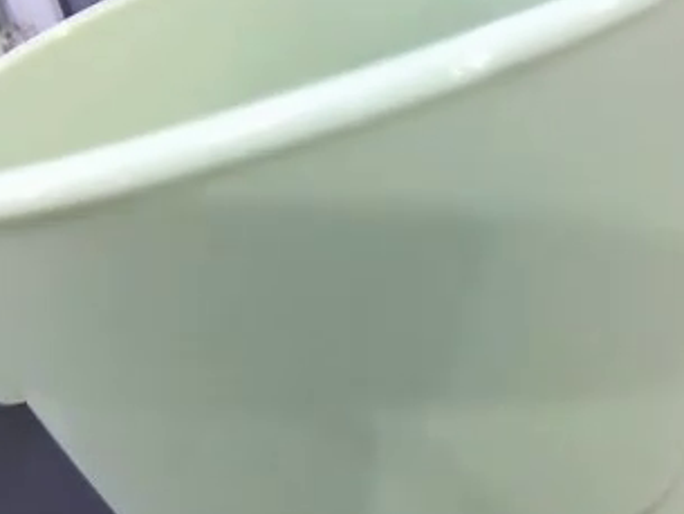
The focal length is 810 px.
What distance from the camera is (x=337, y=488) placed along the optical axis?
0.066 meters

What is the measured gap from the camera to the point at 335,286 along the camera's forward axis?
5.6 centimetres

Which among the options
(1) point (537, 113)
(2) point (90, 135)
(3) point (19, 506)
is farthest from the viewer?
(3) point (19, 506)

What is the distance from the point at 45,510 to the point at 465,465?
0.236 m

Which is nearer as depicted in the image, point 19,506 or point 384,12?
point 384,12

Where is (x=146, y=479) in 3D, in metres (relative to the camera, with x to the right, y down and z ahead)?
(-0.018, 0.020, 0.070)

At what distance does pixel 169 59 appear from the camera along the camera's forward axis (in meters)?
0.106

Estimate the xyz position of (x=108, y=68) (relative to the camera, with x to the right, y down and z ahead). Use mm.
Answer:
(-30, -24, 101)

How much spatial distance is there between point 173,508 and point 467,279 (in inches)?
1.44

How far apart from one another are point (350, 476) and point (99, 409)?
2.2cm

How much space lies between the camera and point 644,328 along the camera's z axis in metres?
0.063

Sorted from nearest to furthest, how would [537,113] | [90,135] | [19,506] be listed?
[537,113] → [90,135] → [19,506]

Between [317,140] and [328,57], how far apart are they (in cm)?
6.6

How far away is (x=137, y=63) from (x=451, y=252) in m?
0.064

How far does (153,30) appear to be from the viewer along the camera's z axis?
0.342 feet

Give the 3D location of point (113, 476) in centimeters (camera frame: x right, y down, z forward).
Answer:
(-2.2, 2.0, 7.3)

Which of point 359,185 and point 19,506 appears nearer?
point 359,185

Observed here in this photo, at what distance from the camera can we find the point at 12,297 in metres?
0.061

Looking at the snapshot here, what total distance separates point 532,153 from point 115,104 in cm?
6.6

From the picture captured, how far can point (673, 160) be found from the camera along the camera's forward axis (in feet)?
0.189

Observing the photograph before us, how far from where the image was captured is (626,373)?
0.210 ft

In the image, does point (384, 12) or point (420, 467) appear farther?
point (384, 12)

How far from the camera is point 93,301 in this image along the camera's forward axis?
59 millimetres
